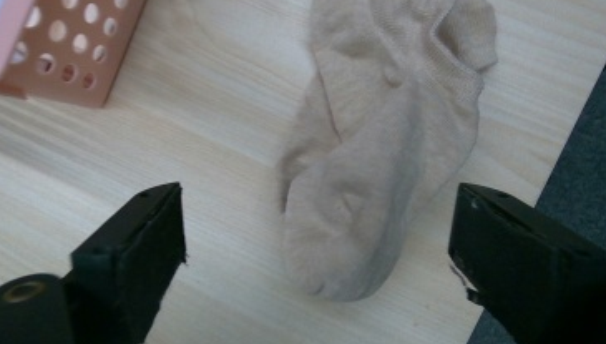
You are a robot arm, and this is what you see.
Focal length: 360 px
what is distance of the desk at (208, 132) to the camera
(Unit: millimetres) It's 202 millimetres away.
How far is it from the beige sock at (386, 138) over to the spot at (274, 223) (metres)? It comes to 0.076 metres.
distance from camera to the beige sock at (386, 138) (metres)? The depth is 0.196 metres.
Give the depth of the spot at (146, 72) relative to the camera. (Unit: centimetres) The camera is 20.5 centimetres from the spot at (146, 72).
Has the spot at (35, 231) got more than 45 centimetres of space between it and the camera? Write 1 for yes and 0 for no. 0
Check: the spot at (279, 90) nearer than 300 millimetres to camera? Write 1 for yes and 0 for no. 1
